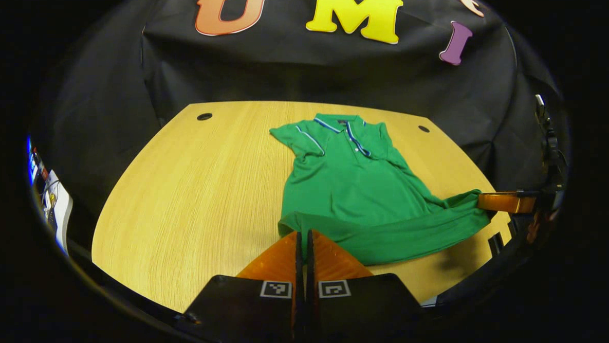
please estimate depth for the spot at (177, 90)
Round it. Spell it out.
Forty-four centimetres
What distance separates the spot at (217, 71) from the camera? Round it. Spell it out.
Forty-three centimetres
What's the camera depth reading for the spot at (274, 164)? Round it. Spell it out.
Thirty-three centimetres
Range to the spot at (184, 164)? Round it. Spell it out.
Thirty centimetres
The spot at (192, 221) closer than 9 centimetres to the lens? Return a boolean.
False
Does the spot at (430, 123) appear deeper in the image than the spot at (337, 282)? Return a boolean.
True
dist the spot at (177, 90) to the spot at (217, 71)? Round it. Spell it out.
Twenty-one centimetres
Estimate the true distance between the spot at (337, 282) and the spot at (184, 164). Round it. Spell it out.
Thirty-eight centimetres
